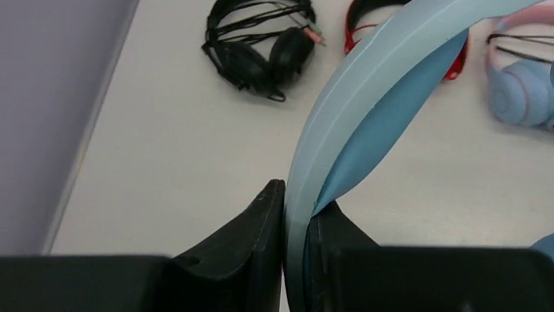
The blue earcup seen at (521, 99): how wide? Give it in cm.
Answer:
Just about 7.2 cm.
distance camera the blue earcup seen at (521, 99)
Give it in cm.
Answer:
It's roughly 46.7 cm from the lens.
